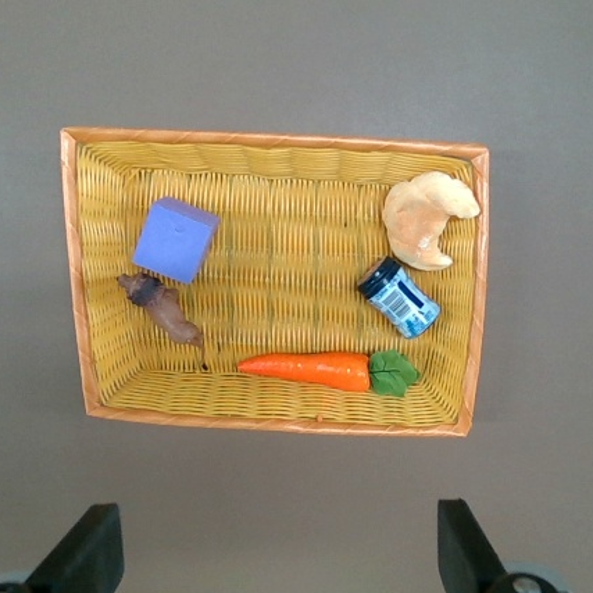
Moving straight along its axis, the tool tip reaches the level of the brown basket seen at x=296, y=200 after 40 centimeters.
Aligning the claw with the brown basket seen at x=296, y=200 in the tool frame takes 1 centimeter left and 13 centimeters up.
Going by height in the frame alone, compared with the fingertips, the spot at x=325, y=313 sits higher.
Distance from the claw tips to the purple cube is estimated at 38 centimeters.
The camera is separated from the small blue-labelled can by 53 centimeters.
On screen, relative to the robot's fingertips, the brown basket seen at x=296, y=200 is higher.
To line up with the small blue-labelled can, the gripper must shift right.
